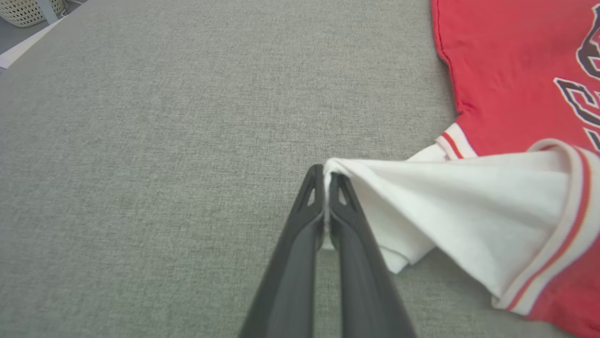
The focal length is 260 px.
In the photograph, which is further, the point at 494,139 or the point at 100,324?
the point at 494,139

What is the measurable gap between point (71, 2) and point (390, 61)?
4.727ft

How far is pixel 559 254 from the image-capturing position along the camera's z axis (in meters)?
0.09

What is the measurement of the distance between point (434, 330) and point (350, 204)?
0.254 feet

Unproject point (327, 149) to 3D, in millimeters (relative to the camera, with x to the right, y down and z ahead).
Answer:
(17, -12, 153)

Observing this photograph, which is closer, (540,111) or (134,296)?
(134,296)

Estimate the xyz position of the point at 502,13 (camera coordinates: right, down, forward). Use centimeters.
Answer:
(19.1, -14.7, 22.0)

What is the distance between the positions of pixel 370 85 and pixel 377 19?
90 mm

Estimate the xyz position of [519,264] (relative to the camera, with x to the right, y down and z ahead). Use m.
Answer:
(0.092, 0.040, 0.103)

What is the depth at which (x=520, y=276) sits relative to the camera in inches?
4.05

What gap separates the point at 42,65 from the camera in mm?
222

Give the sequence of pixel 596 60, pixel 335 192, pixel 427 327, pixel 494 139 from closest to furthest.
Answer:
pixel 335 192 < pixel 427 327 < pixel 494 139 < pixel 596 60

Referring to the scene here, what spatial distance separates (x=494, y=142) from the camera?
14.5 cm

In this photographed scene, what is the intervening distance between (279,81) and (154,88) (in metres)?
0.09

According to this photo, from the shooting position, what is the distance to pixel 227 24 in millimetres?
227

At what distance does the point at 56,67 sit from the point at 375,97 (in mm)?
262

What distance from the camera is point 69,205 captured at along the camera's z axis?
14.6cm

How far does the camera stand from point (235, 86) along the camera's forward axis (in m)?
0.18

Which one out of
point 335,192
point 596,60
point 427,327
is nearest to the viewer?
point 335,192

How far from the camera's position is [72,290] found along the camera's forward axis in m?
0.13

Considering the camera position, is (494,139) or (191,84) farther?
(191,84)

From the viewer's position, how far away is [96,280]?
0.419 feet

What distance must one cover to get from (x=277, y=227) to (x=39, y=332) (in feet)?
0.38
